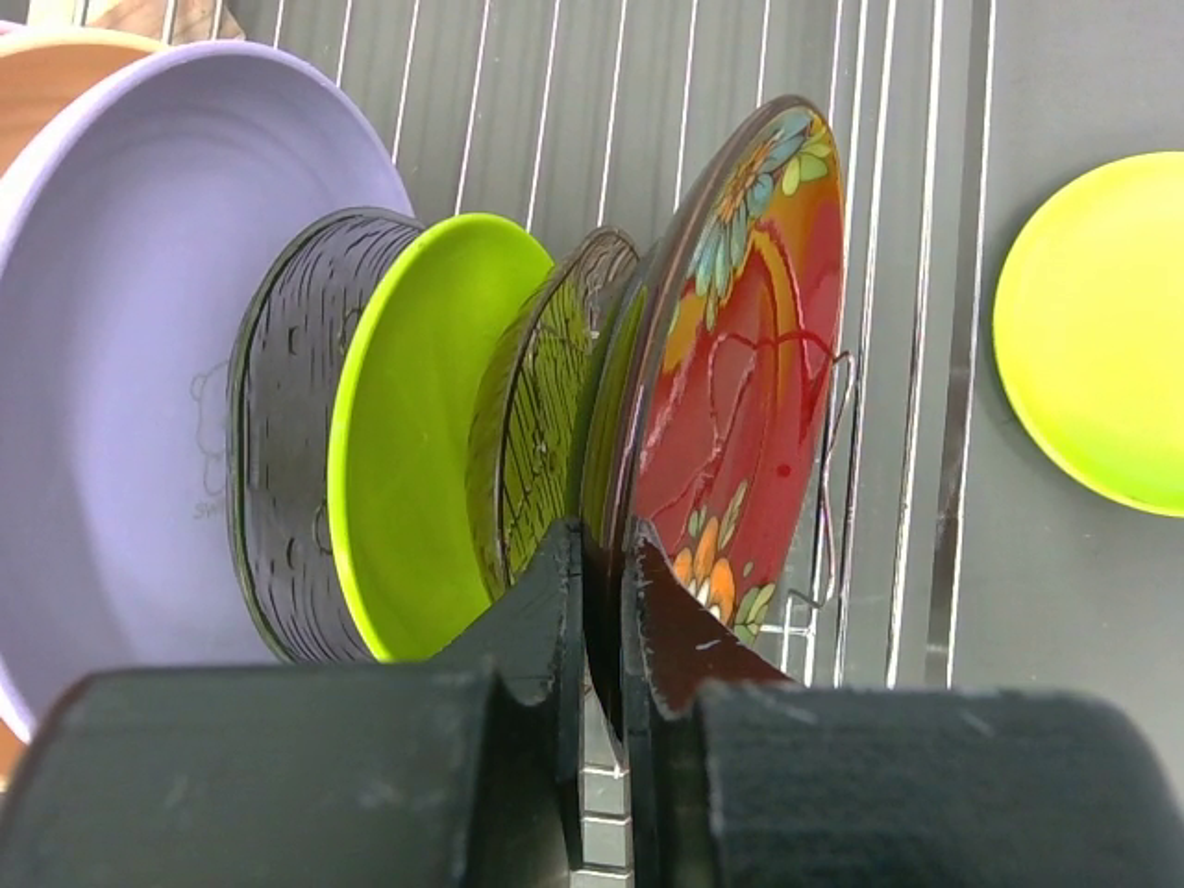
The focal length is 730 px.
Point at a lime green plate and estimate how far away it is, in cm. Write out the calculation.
Pixel: (1092, 285)
Edge pixels: (1088, 172), (1088, 485)
Size in pixels = 485 - 172 = 313 px
Actual size ≈ 13.0 cm
Distance = focal length × actual size / size in pixels = 730 × 13.0 / 313 = 30.3 cm
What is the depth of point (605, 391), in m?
0.122
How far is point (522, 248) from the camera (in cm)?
23.5
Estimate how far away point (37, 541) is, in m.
0.137
